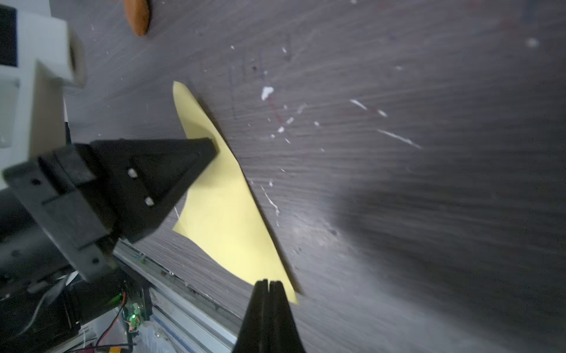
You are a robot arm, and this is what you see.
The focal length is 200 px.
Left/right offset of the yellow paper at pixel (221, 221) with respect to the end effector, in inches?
My estimate is 2.0 inches left.

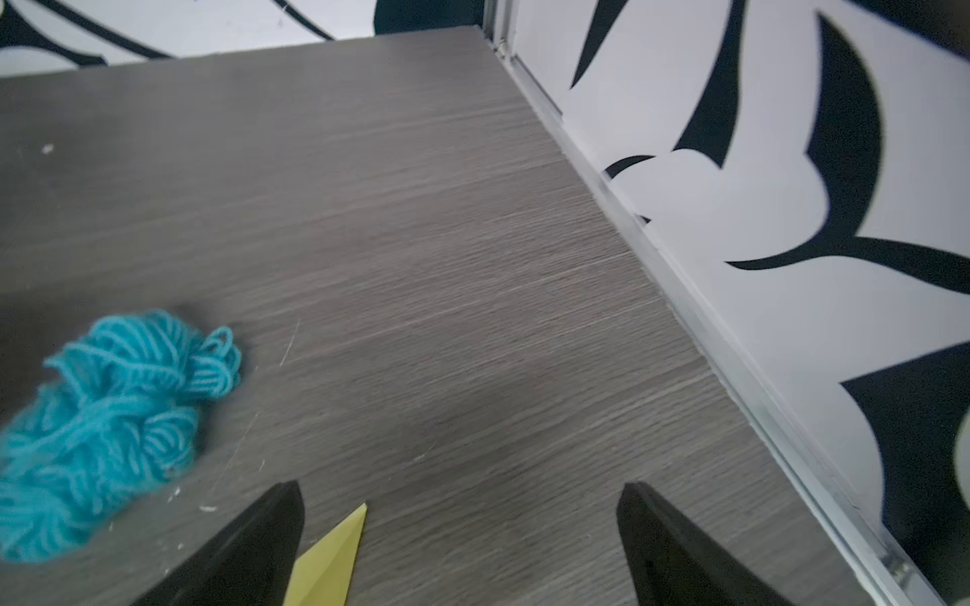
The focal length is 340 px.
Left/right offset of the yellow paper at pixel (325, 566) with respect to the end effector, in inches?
My estimate is 2.6 inches left.

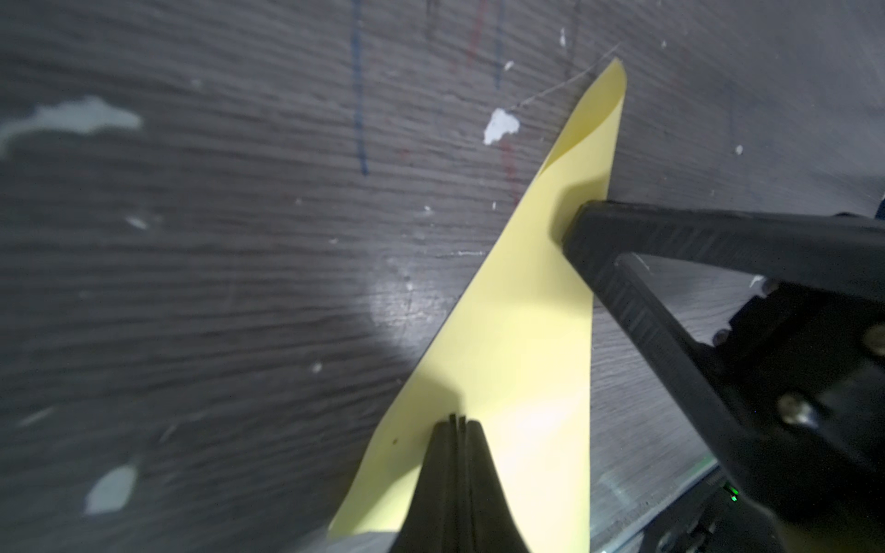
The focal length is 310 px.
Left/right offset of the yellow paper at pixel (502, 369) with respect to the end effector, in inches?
My estimate is 0.7 inches right.

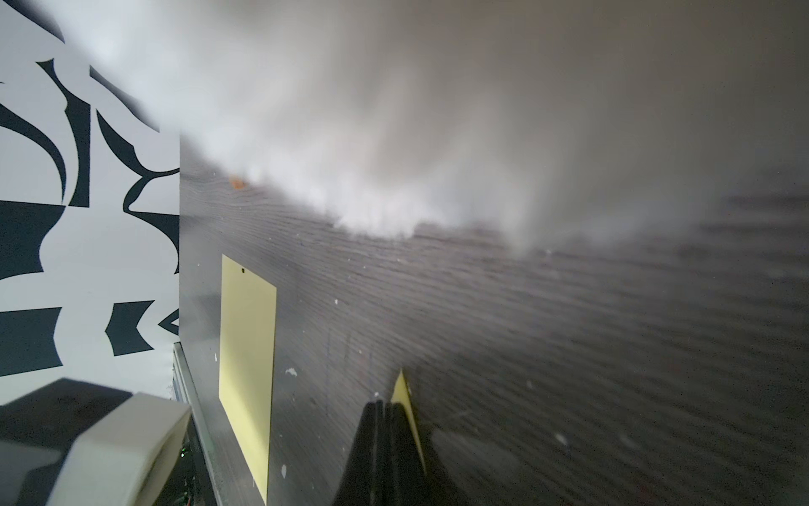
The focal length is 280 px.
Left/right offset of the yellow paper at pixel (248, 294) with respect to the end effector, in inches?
My estimate is 4.5 inches left.

